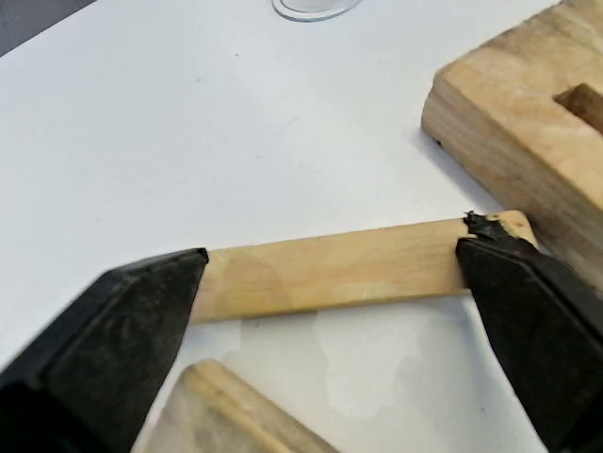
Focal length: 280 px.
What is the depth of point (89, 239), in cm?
14.3
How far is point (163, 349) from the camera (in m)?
0.074
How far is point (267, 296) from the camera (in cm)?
10.7
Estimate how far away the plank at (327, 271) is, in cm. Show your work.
True size ≈ 2.7 cm
Edges: (324, 236), (332, 307)
Size in the image = √((332 − 324)² + (307 − 236)²) = 71 px
Depth = focal length × true size / size in the image = 280 × 2.7 / 71 = 10.6 cm
